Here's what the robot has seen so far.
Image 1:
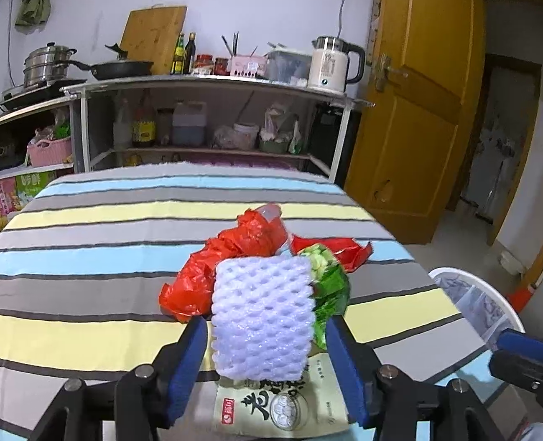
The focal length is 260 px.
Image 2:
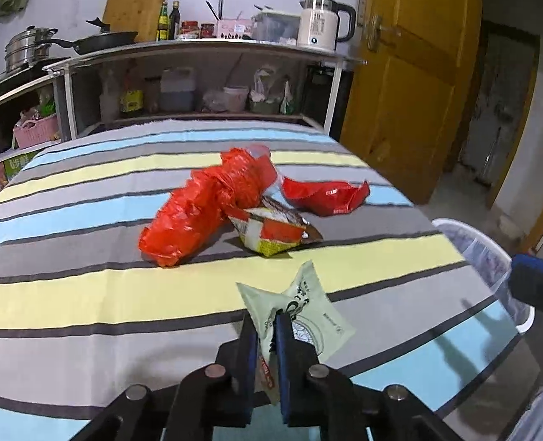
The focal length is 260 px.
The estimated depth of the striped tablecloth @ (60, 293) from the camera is 127 mm.
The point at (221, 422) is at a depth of 56 mm.
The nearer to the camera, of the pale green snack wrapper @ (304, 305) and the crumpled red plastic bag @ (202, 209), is the pale green snack wrapper.
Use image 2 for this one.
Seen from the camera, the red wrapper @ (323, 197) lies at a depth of 241 mm.
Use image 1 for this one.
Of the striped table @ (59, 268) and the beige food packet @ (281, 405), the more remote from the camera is the striped table.
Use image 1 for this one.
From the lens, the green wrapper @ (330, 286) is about 151 mm away.
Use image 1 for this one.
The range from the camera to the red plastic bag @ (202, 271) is 178 mm.
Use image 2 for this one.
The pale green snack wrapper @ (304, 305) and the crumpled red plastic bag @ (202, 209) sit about 91 mm from each other.
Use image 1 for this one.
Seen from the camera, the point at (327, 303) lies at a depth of 156 mm.
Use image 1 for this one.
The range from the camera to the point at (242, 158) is 1237 mm.
